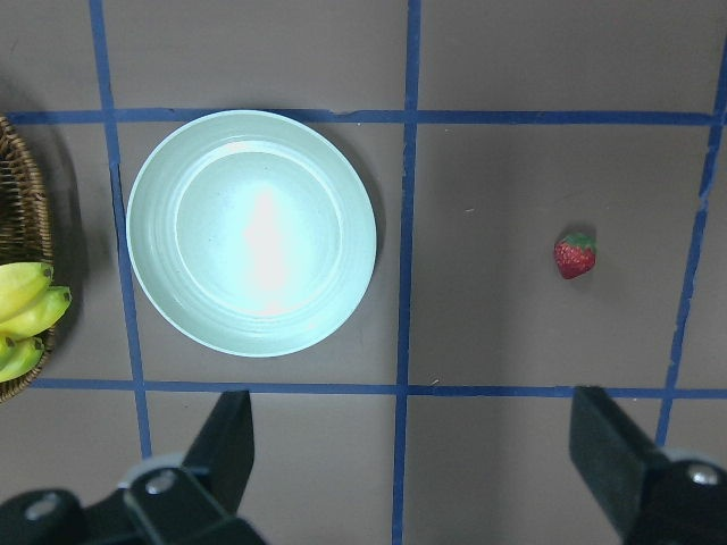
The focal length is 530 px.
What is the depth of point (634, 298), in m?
0.45
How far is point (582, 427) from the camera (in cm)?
13.7
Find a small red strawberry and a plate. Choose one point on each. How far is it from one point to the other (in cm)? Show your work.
Small red strawberry: pixel (574, 254), depth ≈ 41.9 cm
Plate: pixel (251, 226), depth ≈ 43.5 cm
Gap across the image ≈ 25.9 cm
Depth gap = 43.5 − 41.9 = 1.6 cm
Straight-line distance = √(gap across the image² + depth gap²) = √(25.9² + 1.6²) = 25.9 cm
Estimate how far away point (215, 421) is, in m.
0.12
